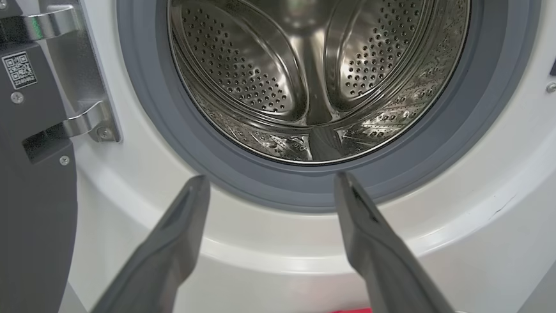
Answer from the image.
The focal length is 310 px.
distance camera pixel (113, 115)
In cm, please. Just the number.
=> 24.9
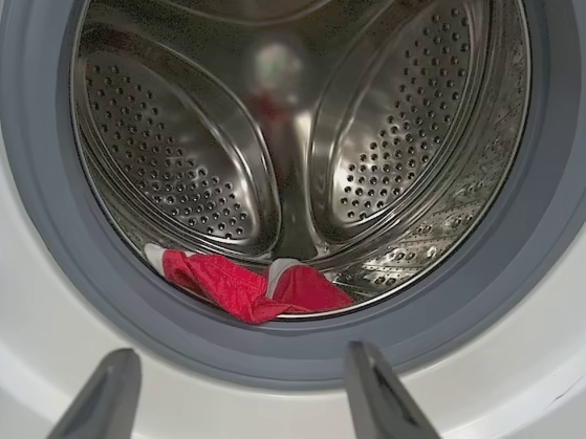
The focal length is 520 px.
distance camera pixel (36, 55)
In cm, please. Just the number.
=> 22.9
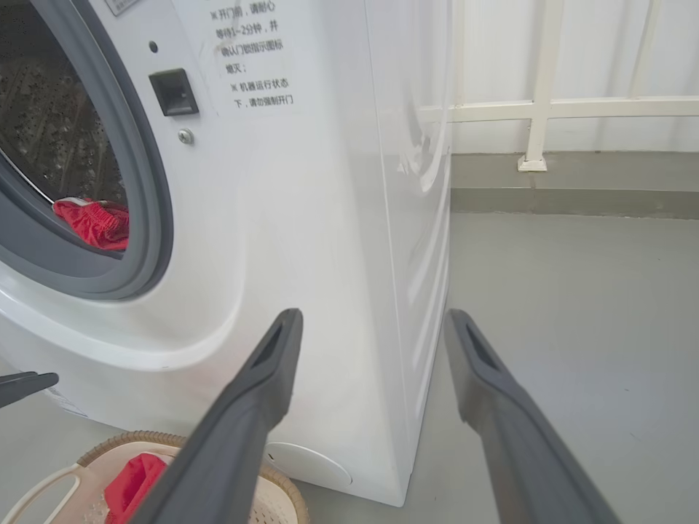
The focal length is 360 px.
distance camera the white railing at (624, 108)
In cm, please. Just the number.
=> 72.0
